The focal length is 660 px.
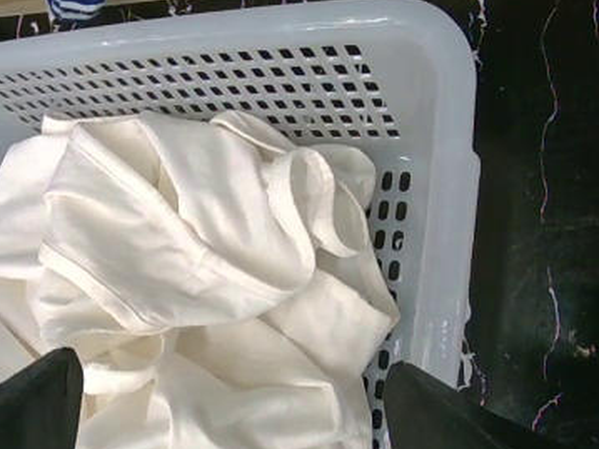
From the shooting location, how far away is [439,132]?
25.1 centimetres

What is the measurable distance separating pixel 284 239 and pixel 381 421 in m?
0.112

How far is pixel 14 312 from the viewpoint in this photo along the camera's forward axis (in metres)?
0.353

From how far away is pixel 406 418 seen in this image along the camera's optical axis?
13.1 cm

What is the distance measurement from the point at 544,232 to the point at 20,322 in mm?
280

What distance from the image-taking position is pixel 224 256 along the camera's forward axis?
32.5 cm

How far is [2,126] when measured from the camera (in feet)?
1.380

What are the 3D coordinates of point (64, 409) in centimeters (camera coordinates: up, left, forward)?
(-3.9, 5.0, 13.1)

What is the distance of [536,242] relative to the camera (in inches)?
13.06

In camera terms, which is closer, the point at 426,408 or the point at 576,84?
the point at 426,408

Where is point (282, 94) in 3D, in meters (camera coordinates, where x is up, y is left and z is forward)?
(0.064, 0.009, 0.333)

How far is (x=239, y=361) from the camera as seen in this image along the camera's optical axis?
0.340 metres

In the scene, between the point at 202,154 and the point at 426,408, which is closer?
the point at 426,408

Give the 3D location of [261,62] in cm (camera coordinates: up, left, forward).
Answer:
(7.4, 1.8, 31.0)

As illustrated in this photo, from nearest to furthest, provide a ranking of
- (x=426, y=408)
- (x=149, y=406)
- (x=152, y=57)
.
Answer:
(x=426, y=408) → (x=149, y=406) → (x=152, y=57)

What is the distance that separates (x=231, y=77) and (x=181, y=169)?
0.051 metres

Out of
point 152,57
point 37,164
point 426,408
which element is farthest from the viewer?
point 37,164

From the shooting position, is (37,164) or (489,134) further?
(37,164)

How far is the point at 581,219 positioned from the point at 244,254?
16.1 cm

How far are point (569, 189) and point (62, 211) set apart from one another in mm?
255

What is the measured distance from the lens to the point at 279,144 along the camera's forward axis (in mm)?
352

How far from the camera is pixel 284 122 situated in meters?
0.359

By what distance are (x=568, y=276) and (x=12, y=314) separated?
29.2 cm
